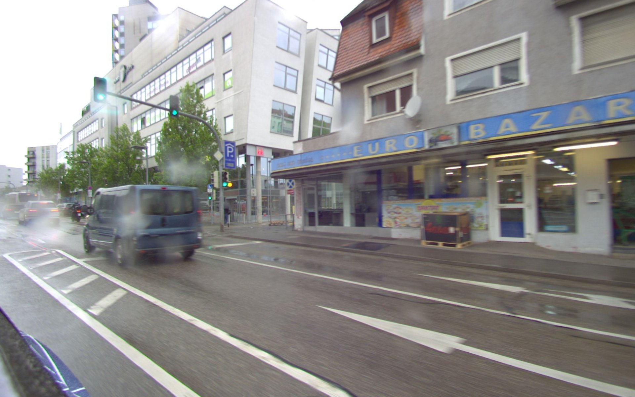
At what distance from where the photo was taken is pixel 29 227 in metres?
21.9

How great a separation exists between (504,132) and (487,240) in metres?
3.29

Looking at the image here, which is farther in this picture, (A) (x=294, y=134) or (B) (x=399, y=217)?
(A) (x=294, y=134)

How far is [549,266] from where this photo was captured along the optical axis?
29.3 feet

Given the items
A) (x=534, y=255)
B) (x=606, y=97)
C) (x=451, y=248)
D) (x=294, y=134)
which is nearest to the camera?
(x=606, y=97)

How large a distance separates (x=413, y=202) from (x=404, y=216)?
1.98 feet

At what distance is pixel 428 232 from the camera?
10.3 m

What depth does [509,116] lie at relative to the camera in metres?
8.42

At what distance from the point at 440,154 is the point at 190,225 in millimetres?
7058

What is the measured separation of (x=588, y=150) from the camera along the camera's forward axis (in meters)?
8.37

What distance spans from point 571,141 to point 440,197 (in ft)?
12.9

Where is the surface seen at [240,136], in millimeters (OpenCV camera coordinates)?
(-6636, -5437, 30554)

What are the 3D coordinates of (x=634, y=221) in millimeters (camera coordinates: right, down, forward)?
(9009, 646, 9240)

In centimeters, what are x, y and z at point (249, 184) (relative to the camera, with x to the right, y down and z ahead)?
(-618, -122, 3255)

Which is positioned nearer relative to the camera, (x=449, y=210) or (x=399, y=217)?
(x=449, y=210)

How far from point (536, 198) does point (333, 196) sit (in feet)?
45.1

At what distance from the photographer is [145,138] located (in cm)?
4605

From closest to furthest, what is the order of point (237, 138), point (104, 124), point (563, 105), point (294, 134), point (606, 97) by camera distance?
point (606, 97)
point (563, 105)
point (237, 138)
point (294, 134)
point (104, 124)

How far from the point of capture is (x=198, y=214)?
776 centimetres

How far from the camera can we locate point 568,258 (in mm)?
7922

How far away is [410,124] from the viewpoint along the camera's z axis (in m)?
12.0

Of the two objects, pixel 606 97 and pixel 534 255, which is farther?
pixel 534 255

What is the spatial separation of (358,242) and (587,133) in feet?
22.2
